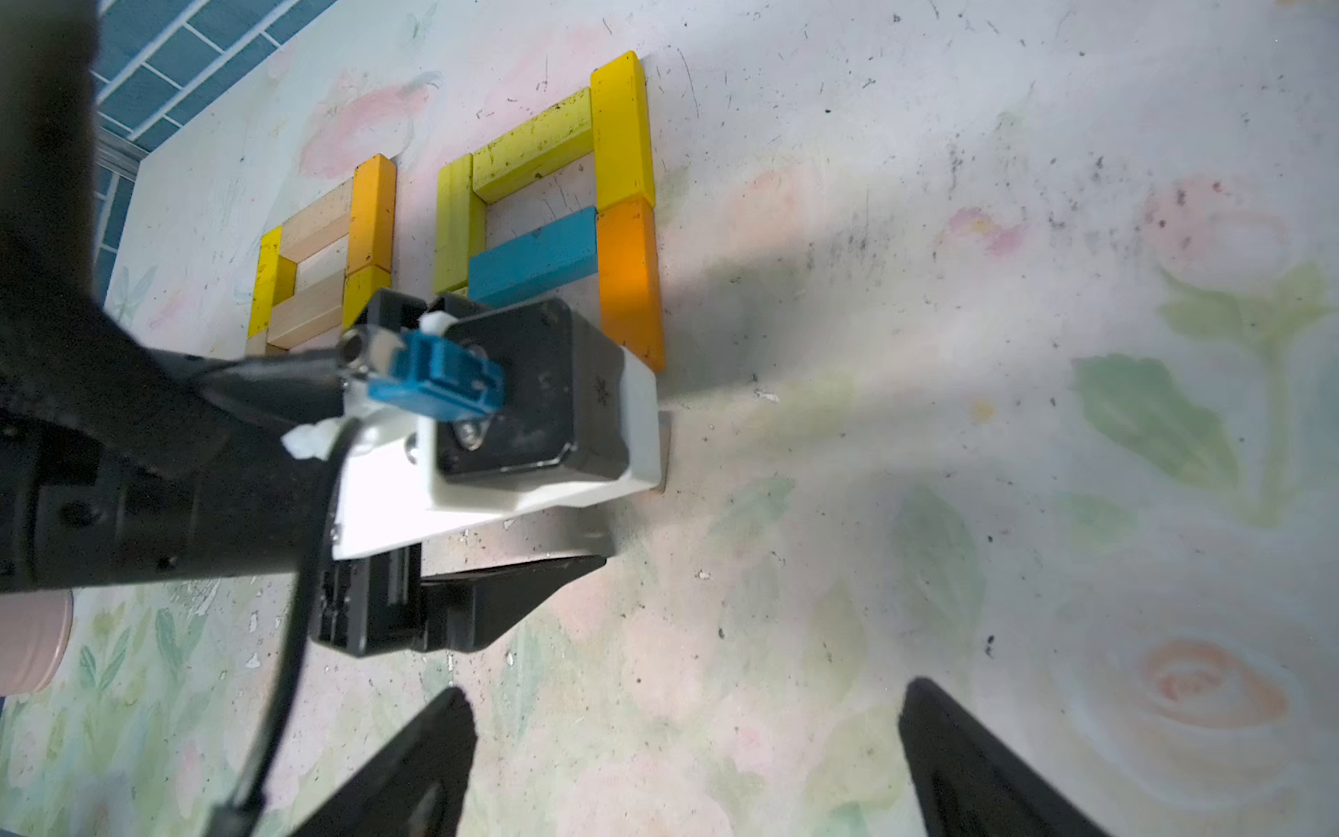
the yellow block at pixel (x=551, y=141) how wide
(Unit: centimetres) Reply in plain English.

The physical width of the yellow block at pixel (x=551, y=141) comes out to 3.3 cm.

